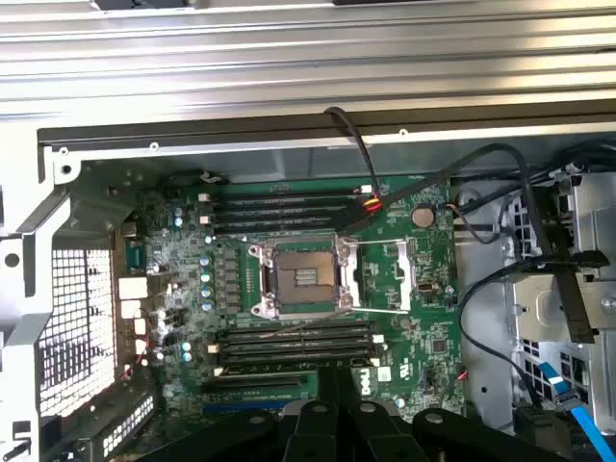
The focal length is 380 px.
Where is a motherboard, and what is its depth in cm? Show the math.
Location: (272, 297)
Opposite edges: (148, 306), (456, 296)
Size in the image = √((456 − 148)² + (306 − 296)²) = 308 px
Real size ≈ 28.7 cm
Depth = focal length × real size ÷ size in the image = 380 × 28.7 ÷ 308 = 35.4 cm
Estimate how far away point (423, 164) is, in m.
0.299
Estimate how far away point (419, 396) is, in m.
0.355
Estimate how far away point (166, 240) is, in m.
0.357
